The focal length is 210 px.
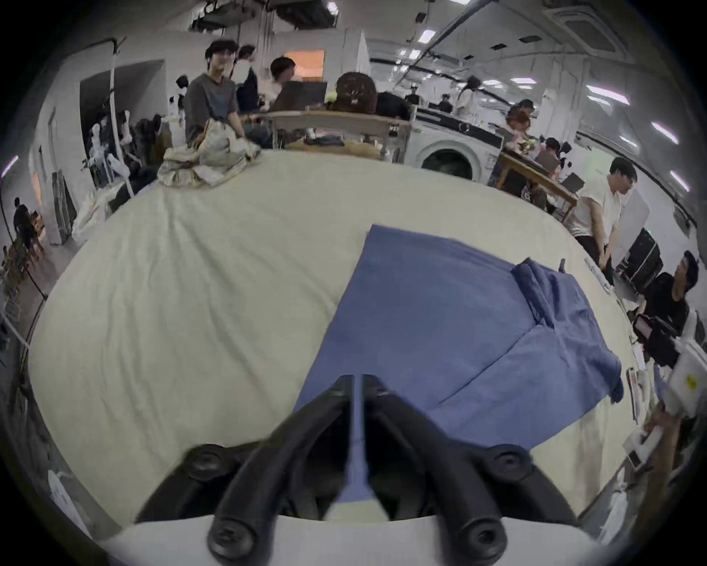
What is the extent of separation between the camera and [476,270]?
31.6 centimetres

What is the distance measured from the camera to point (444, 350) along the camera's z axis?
22.1cm

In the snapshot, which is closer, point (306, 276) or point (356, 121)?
point (306, 276)

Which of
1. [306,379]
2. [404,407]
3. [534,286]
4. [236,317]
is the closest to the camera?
[404,407]

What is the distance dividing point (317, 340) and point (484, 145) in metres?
1.395

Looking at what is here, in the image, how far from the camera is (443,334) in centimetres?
23.5

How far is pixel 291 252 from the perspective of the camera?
0.976 feet

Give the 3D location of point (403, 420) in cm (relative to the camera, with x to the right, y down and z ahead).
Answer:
(1.9, 5.1, 6.6)

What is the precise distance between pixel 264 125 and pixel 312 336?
1570mm

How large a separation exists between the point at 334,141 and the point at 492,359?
1810mm

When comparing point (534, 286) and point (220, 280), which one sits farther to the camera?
point (534, 286)

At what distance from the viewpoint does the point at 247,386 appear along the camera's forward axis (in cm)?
17.1

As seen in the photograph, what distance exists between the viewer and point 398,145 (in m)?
1.123

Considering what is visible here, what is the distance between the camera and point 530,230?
0.524m

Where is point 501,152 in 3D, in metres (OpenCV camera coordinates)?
(0.927, -0.825, 0.929)

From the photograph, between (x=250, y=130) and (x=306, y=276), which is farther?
(x=250, y=130)

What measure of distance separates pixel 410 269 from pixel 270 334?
0.680ft

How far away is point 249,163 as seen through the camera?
55.0cm

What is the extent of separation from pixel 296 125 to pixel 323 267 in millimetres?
1282

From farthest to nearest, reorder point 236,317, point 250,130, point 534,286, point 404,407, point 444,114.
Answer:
point 250,130 > point 444,114 > point 534,286 > point 236,317 > point 404,407

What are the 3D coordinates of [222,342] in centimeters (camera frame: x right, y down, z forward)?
(-14.3, 6.4, 19.4)

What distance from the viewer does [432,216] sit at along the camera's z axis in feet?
1.451

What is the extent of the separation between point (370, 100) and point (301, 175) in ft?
2.595
